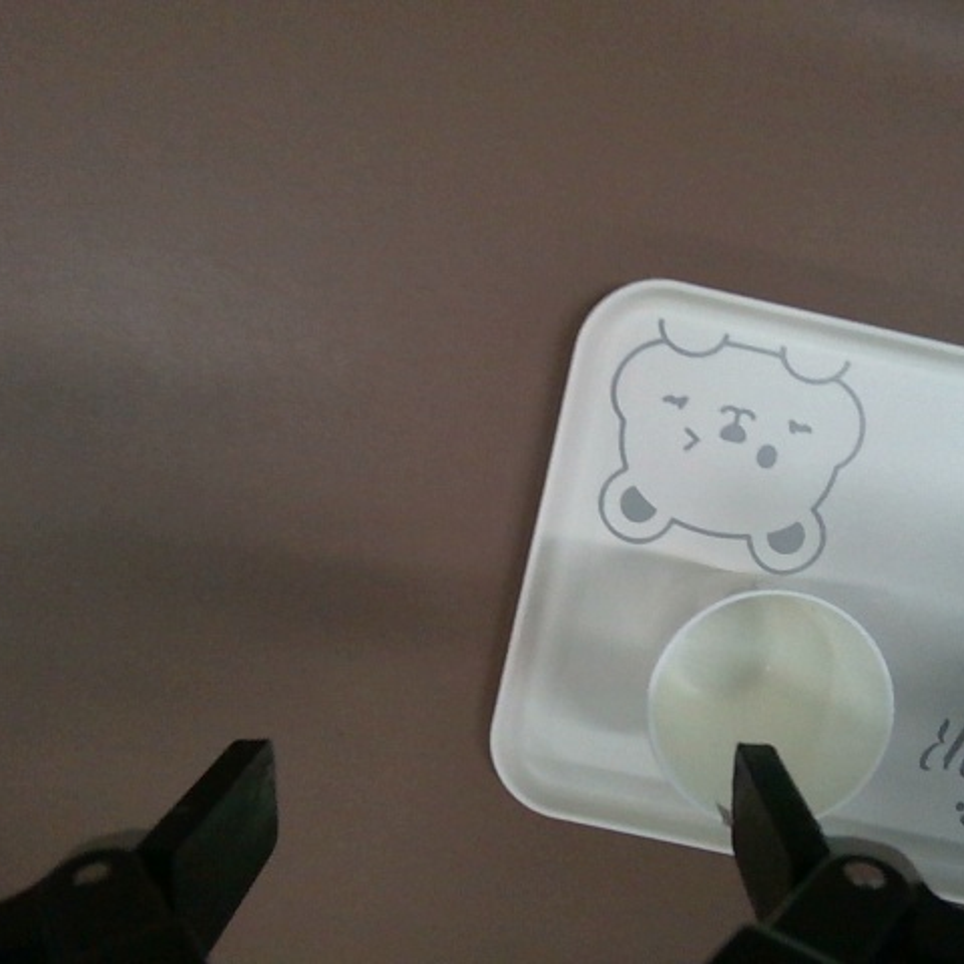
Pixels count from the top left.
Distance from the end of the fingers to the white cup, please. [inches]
7.4

